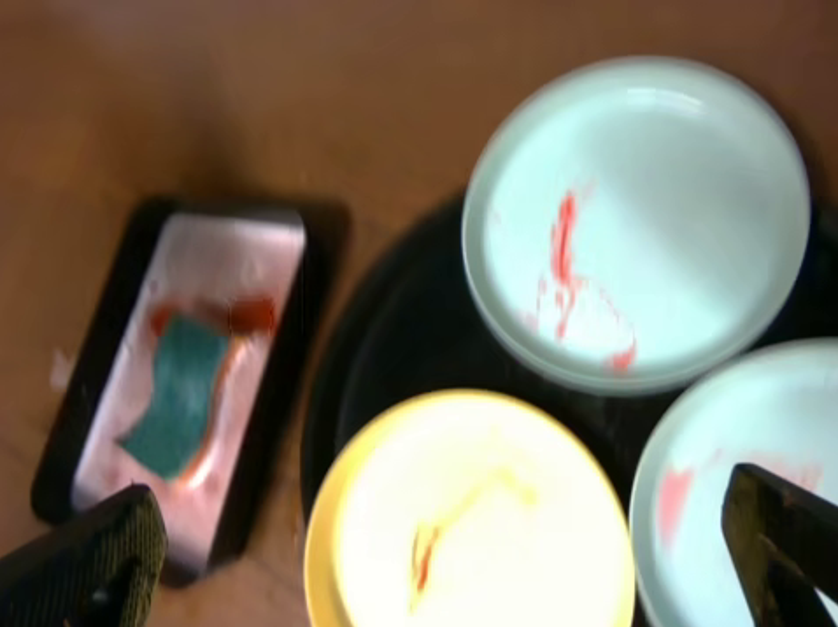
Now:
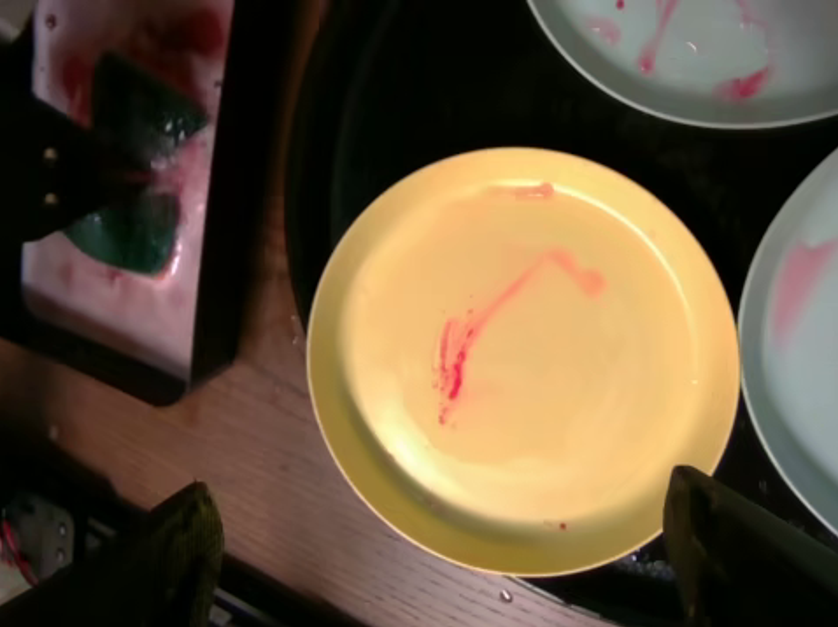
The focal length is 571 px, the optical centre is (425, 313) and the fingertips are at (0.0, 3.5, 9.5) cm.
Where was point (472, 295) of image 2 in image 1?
[440, 503]
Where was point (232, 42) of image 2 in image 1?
[278, 332]
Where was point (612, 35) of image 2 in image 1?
[534, 322]
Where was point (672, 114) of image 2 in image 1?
[577, 373]
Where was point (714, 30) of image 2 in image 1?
[597, 321]
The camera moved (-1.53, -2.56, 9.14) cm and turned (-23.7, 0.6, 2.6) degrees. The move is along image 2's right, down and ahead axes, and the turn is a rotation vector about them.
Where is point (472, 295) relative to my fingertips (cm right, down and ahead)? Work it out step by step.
Same point in image 1: (440, 503)
Lens distortion: small
Without the rotation = (440, 503) rotated by (23.7, -0.6, -2.6) degrees = (436, 259)
Disparity in x = 436 - 472 = -36 px
Pixels from centre = 436 - 425 = 11 px
Depth = (focal length * move right - pixels from centre * move ahead) / disparity = (571 * (-1.53) - 11 * 9.14) / (-36) = (-873.63 - 100.54) / (-36) = -974.17 / (-36) = 27.1 cm
Right of the camera = (x - centre x) * depth / focal length = (472 - 425) * 27.1 / 571 = 2.2 cm
Down from the camera = (y - centre y) * depth / focal length = (295 - 313) * 27.1 / 571 = -0.9 cm
Offset = (right, down, depth) - fingertips = (2.2, -0.9, 27.1) - (0.0, 3.5, 9.5) = (2.2, -4.4, 17.6) cm
Between the fingers? no
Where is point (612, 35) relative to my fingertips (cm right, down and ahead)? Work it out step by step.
Same point in image 1: (534, 322)
Lens distortion: small
Without the rotation = (534, 322) rotated by (23.7, -0.6, -2.6) degrees = (531, 68)
Disparity in x = 531 - 612 = -81 px
Pixels from centre = 531 - 425 = 106 px
Depth = (focal length * move right - pixels from centre * move ahead) / disparity = (571 * (-1.53) - 106 * 9.14) / (-81) = (-873.63 - 968.84) / (-81) = -1842.47 / (-81) = 22.7 cm
Right of the camera ≈ 7.5 cm
Down from the camera ≈ -11.2 cm
Offset = (right, down, depth) - fingertips = (7.5, -11.2, 22.7) - (0.0, 3.5, 9.5) = (7.5, -14.7, 13.2) cm
Between the fingers? no
